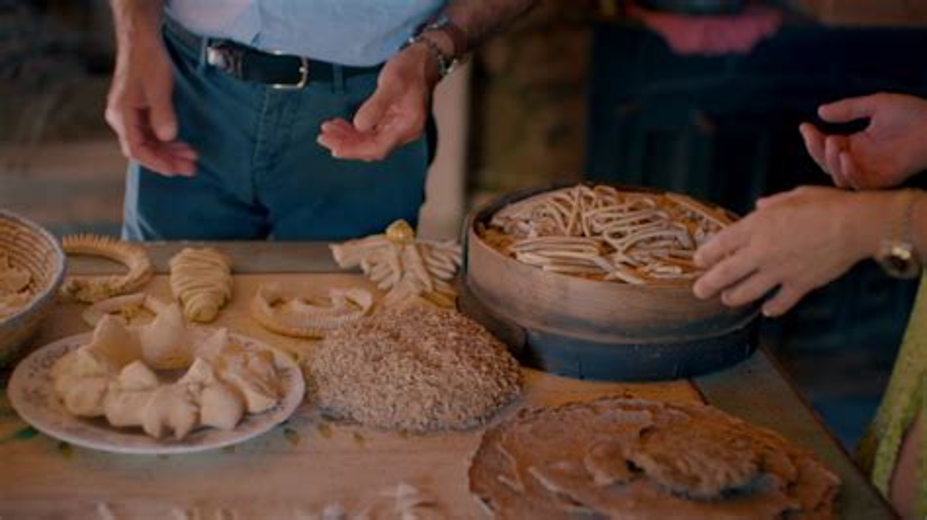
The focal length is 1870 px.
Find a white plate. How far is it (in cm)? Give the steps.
Pixel: (112, 438)
Opposite edges: (10, 403), (292, 411)
Span in the image = √((292 − 10)² + (411 − 403)²) = 282 px
True span ≈ 27.1 cm
Distance = focal length × true span / span in the image = 1870 × 27.1 / 282 = 179.7 cm
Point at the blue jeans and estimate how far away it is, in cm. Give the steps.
Pixel: (268, 165)
Opposite edges: (132, 165), (425, 173)
Span in the image = √((425 − 132)² + (173 − 165)²) = 293 px
True span ≈ 37.5 cm
Distance = focal length × true span / span in the image = 1870 × 37.5 / 293 = 239.3 cm
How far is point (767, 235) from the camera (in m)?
1.790
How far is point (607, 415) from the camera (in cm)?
183.8
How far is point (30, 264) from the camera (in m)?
2.036
